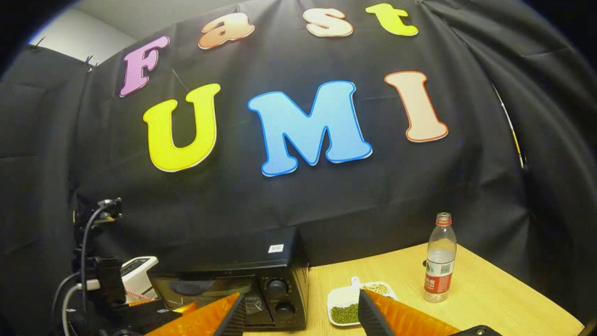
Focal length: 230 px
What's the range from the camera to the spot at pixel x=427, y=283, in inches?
13
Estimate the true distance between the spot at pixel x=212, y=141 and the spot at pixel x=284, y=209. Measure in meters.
0.31
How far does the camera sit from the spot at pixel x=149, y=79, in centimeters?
65
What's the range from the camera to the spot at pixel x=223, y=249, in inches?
18
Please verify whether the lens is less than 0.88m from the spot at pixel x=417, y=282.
Yes.
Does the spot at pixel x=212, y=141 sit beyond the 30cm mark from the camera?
Yes.
